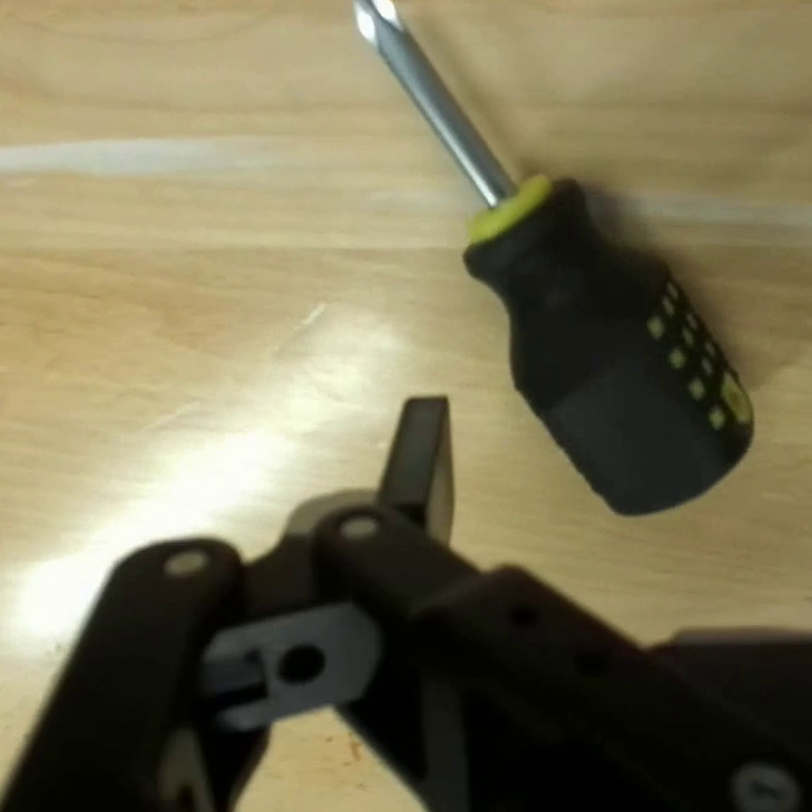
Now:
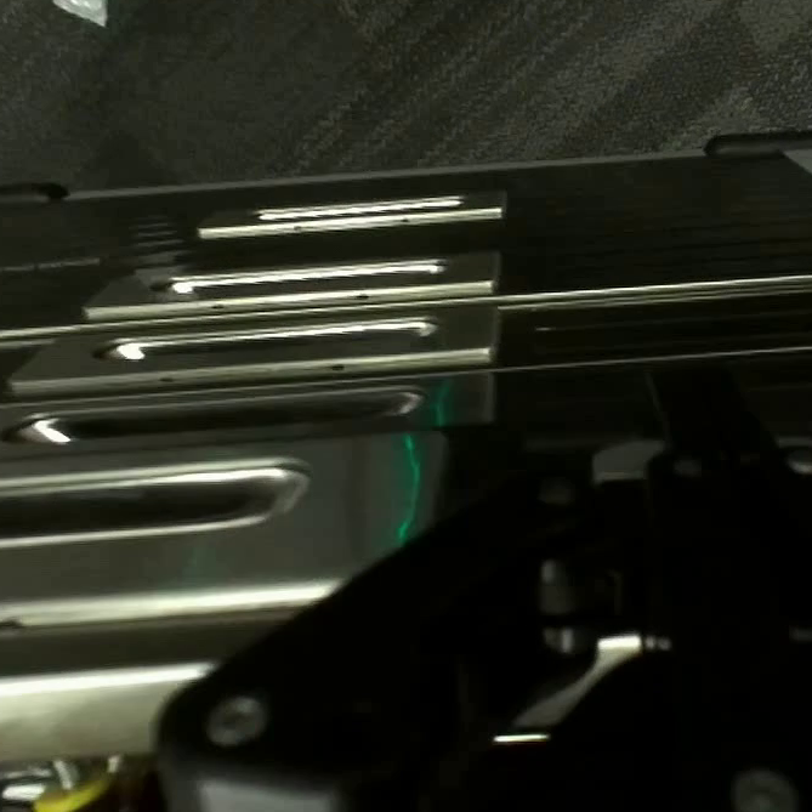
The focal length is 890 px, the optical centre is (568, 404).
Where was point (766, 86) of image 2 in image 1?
out of view
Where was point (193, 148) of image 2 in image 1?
out of view
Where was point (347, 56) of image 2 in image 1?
out of view
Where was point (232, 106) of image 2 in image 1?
out of view
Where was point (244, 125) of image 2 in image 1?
out of view
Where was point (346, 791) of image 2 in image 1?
on the gripper
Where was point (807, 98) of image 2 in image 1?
out of view
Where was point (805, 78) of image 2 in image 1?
out of view
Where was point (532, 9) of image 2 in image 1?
out of view
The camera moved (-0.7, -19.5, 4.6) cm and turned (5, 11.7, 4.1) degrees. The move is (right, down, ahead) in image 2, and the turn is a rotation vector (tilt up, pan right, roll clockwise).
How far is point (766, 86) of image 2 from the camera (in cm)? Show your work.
Match in image 1: out of view, so can't triangulate
Depth ≈ 91.3 cm
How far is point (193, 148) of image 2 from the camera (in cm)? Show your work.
Match in image 1: out of view, so can't triangulate
Depth ≈ 94.3 cm
